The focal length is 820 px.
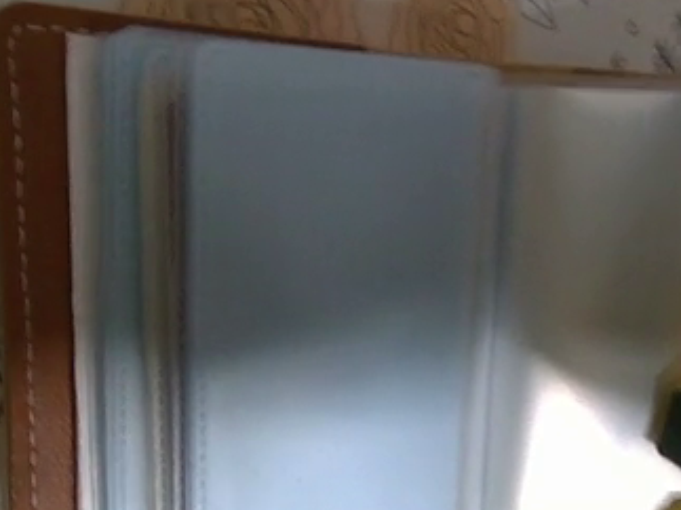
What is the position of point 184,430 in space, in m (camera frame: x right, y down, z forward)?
(-0.022, 0.025, 0.114)

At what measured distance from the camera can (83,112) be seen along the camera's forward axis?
105 millimetres

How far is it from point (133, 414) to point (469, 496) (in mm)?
68

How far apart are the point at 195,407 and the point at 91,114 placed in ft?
0.136

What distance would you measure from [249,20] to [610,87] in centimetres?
6.6

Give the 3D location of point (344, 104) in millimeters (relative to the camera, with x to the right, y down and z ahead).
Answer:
(1, -22, 120)

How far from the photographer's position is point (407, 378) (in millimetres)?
135

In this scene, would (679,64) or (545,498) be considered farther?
(679,64)

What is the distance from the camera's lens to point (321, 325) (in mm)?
125

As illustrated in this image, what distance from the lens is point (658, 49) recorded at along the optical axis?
185 mm

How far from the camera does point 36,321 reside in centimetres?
10.6

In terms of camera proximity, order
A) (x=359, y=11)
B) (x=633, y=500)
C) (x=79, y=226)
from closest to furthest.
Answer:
(x=79, y=226) → (x=359, y=11) → (x=633, y=500)

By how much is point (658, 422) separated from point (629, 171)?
5.1 centimetres

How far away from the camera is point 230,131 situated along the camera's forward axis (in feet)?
0.368

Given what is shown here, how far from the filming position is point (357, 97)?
0.121 metres

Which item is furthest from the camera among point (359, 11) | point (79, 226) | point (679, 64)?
point (679, 64)

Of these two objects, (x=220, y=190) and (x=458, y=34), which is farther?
(x=458, y=34)

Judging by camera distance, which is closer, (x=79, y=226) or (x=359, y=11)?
(x=79, y=226)

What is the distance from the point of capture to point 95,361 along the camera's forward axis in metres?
0.108

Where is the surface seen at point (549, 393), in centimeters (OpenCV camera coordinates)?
(3.9, 2.6, 15.2)

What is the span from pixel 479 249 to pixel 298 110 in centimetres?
4.4

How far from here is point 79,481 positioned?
11.0 centimetres
